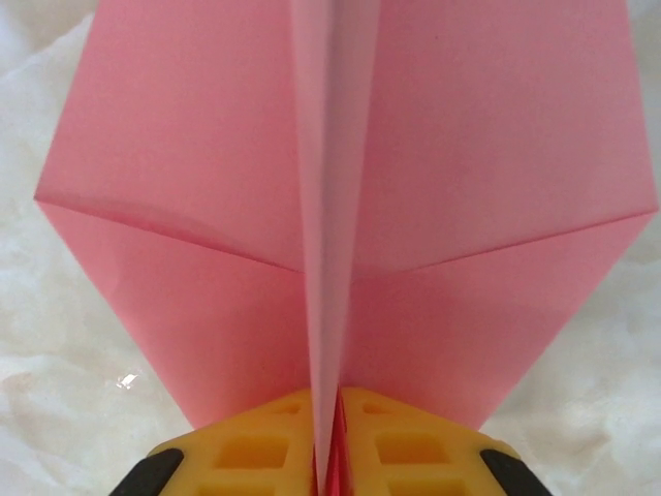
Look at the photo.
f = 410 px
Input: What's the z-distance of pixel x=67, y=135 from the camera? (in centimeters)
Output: 7 centimeters
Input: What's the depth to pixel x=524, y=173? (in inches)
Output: 3 inches
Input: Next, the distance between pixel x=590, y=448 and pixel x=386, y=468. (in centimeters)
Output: 6 centimeters
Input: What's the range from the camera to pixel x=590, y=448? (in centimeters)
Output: 9 centimeters
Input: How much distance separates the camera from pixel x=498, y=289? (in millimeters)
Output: 80 millimeters
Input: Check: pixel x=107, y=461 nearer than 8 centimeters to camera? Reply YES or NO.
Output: NO
